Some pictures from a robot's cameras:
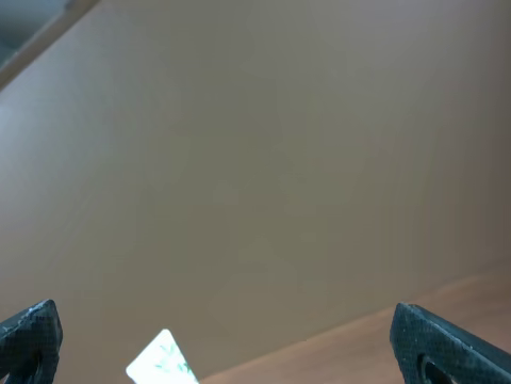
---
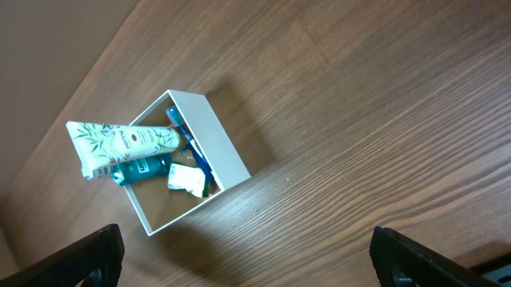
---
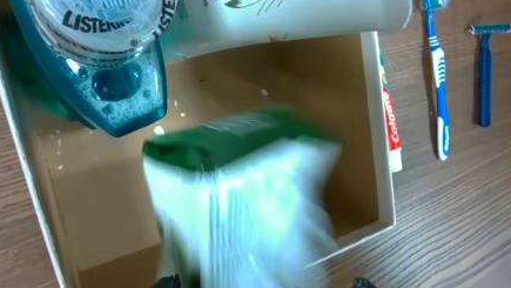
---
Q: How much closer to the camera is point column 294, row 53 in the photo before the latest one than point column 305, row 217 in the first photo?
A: 7.2 inches.
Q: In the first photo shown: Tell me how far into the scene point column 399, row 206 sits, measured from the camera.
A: 22.8 inches.
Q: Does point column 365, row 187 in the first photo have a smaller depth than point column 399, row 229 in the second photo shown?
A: No.
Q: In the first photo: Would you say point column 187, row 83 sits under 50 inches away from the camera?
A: Yes.
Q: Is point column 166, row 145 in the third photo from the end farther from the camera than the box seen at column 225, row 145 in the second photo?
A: Yes.
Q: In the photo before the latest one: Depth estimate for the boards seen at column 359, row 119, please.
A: 15.7 inches.
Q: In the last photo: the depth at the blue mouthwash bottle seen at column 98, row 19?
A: 3.3 inches.
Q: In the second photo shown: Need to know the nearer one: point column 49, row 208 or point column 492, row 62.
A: Point column 492, row 62.
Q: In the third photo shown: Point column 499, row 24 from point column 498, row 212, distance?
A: 9.0 inches.
